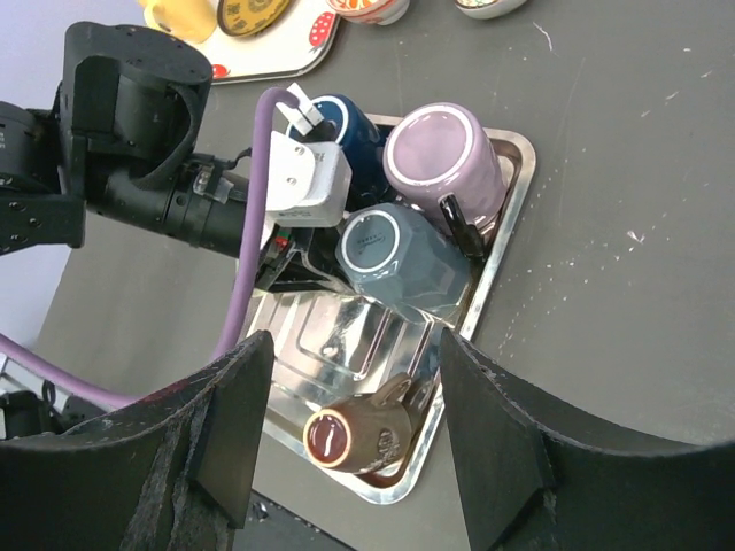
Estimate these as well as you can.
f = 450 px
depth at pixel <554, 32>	42.3 centimetres
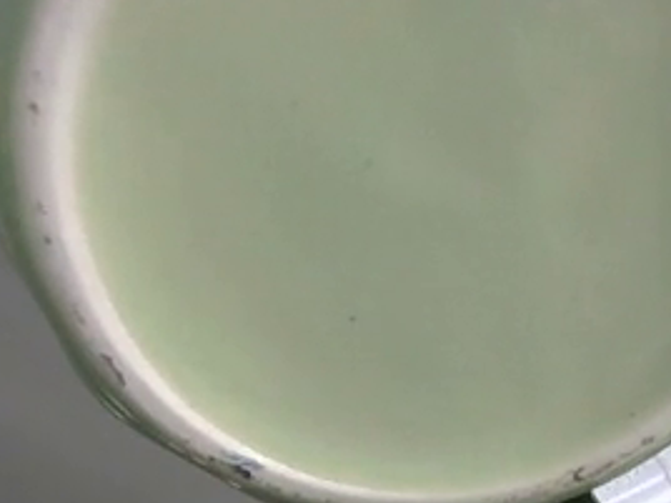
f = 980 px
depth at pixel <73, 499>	59.1 centimetres
